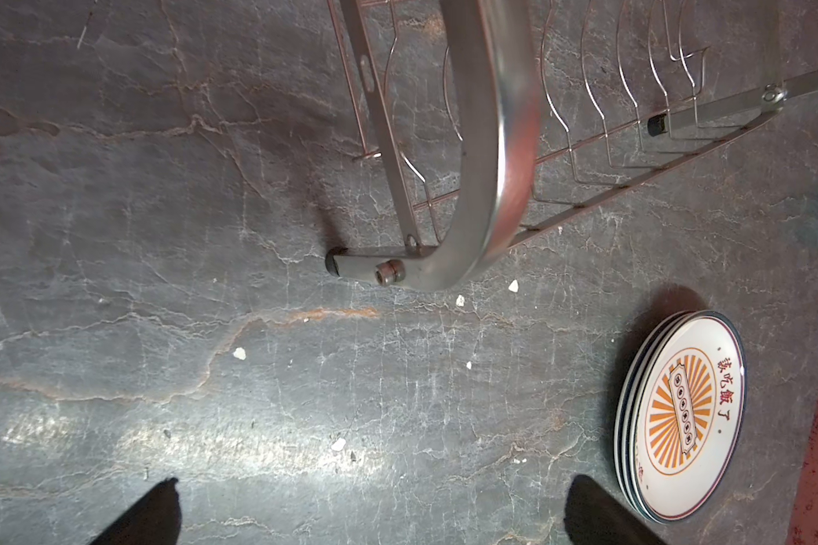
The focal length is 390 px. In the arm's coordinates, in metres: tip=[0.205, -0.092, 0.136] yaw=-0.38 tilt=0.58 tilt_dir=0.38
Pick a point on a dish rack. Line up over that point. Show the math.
Dish rack: at (588, 104)
Where the gripper would land: (266, 361)
Error right in the picture ≈ 0.246 m
Error up in the picture ≈ 0.158 m
Picture right, in the arm's axes = (cos(yaw), sin(yaw)) = (cos(-0.38), sin(-0.38)) = (0.929, -0.371)
Picture up, in the arm's axes = (-sin(yaw), cos(yaw)) = (0.371, 0.929)
Move = error right × picture right + error up × picture up = 0.246 × (0.929, -0.371) + 0.158 × (0.371, 0.929) = (0.287, 0.056) m
Goal = tip + move = (0.205, -0.092) + (0.287, 0.056) = (0.492, -0.036) m
Length of the move = √(0.287² + 0.056²) = 0.292 m
Lined up before the move (within 0.02 m)? 0.292 ≥ 0.02, so no
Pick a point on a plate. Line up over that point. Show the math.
Plate: at (688, 406)
Where the gripper would land: (266, 361)
Error right in the picture ≈ 0.382 m
Error up in the picture ≈ -0.084 m
Picture right, in the arm's axes = (cos(yaw), sin(yaw)) = (cos(-0.38), sin(-0.38)) = (0.929, -0.371)
Picture up, in the arm's axes = (-sin(yaw), cos(yaw)) = (0.371, 0.929)
Move = error right × picture right + error up × picture up = 0.382 × (0.929, -0.371) + (-0.084) × (0.371, 0.929) = (0.324, -0.220) m
Goal = tip + move = (0.205, -0.092) + (0.324, -0.220) = (0.529, -0.312) m
Length of the move = √(0.324² + (-0.220)²) = 0.392 m
Lined up before the move (within 0.02 m)? 0.392 ≥ 0.02, so no
